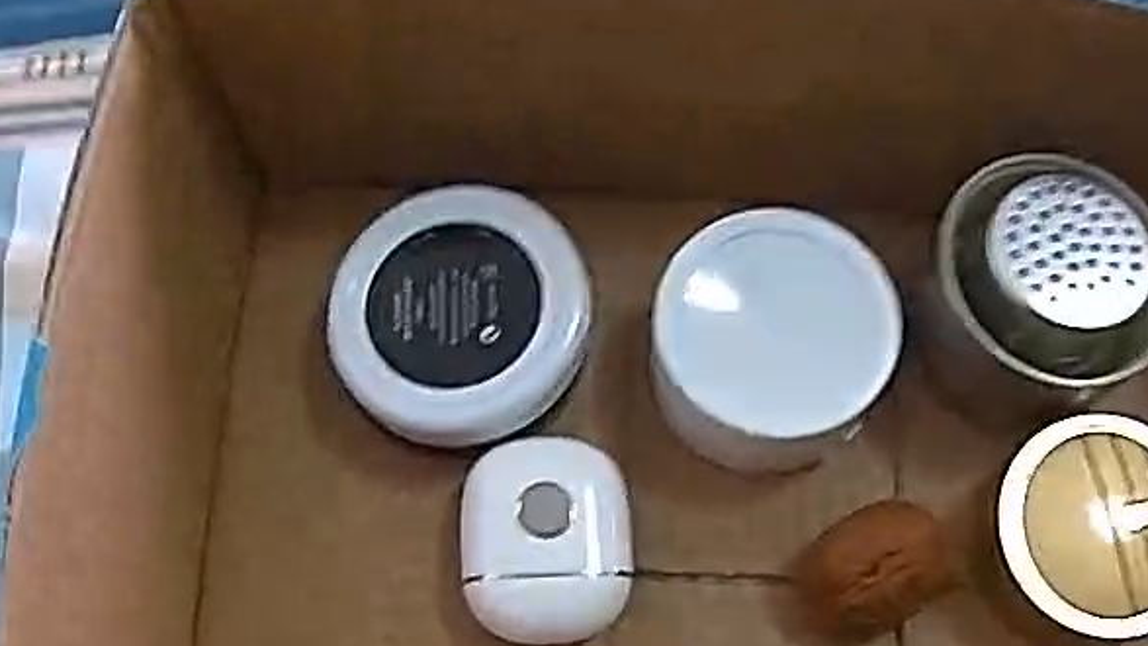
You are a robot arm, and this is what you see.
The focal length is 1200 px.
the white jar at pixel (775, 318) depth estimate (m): 0.312
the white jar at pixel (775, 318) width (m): 0.065
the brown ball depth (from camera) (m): 0.310
